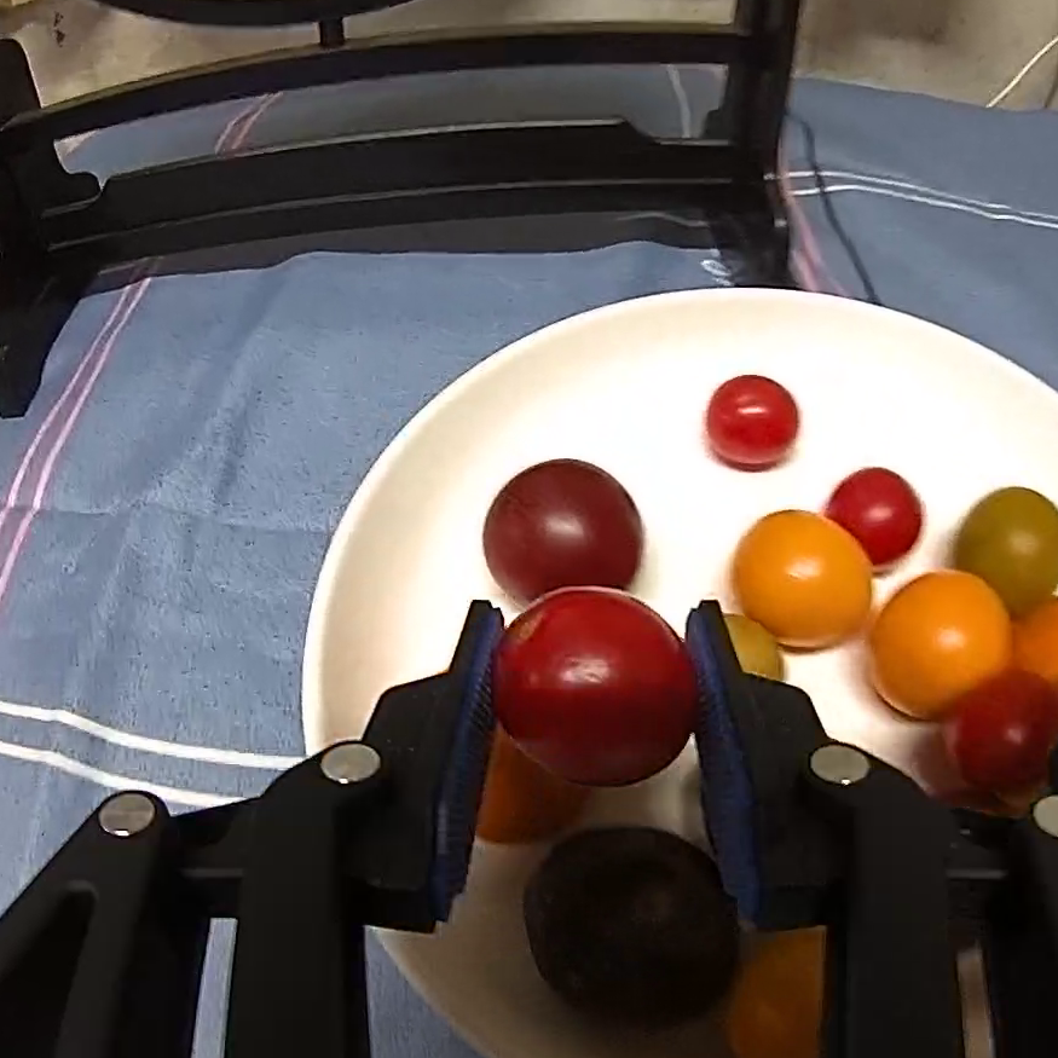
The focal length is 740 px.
hey, quick one: which side does the red tomato @ (753, 412) need to scoot toward to be centred horizontally in the picture? Answer: Left
Is the gripper opening of 16 mm too narrow to fit around the red tomato @ (753, 412)? Reply YES or NO. Answer: YES
How far should the white plate @ (612, 385) move left/right, up/down and forward/back, in the camera's frame, to reach where the red tomato @ (753, 412) is? Answer: Right by 43 mm, down by 10 mm, back by 18 mm
